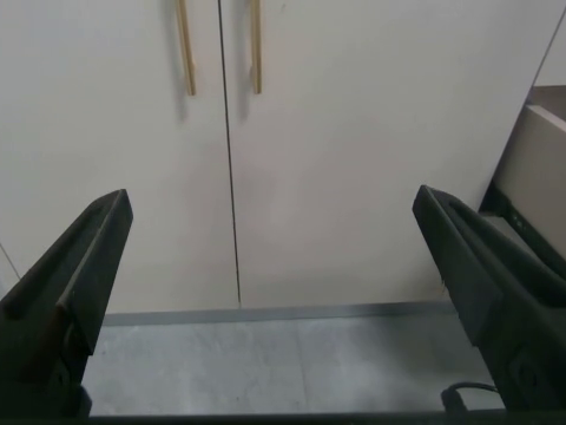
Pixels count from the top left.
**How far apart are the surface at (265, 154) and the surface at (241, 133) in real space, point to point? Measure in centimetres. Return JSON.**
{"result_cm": 4.7}

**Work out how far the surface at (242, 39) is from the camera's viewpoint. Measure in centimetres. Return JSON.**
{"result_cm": 45.0}

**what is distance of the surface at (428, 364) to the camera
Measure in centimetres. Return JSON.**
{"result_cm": 80.3}

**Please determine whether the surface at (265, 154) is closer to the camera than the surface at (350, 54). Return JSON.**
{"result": false}

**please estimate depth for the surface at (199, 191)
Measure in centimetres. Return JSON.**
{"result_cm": 57.6}

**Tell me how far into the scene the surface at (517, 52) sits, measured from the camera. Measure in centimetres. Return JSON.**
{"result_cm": 49.9}

